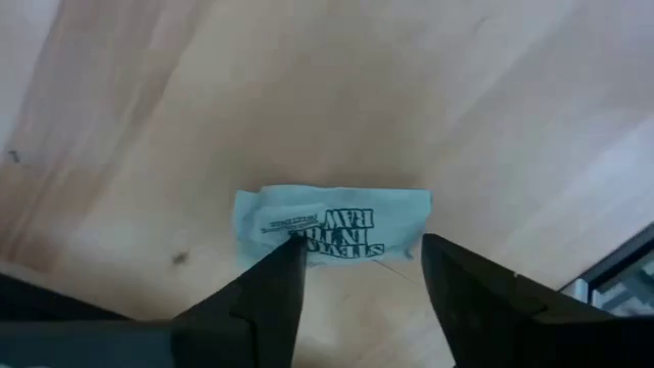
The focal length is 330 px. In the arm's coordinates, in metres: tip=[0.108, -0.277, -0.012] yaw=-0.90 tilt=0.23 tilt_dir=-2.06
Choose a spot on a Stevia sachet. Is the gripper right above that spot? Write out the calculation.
Stevia sachet: at (329, 223)
Going straight down, the gripper lands at: (360, 245)
Offset right in the image ~ -0.011 m
Offset up in the image ~ 0.011 m
Image right, in the arm's axes = (cos(yaw), sin(yaw)) = (cos(-0.90), sin(-0.90)) = (0.622, -0.783)
Image up, in the arm's axes = (-sin(yaw), cos(yaw)) = (0.783, 0.622)
Move = offset right * image right + offset up * image up = -0.011 * (0.622, -0.783) + 0.011 * (0.783, 0.622) = (0.002, 0.015) m
New position = tip + move = (0.108, -0.277) + (0.002, 0.015) = (0.110, -0.262) m
Length of the move = sqrt(0.002**2 + 0.015**2) = 0.015 m
Lined up (within 0.02 m)? 0.015 < 0.02, so yes
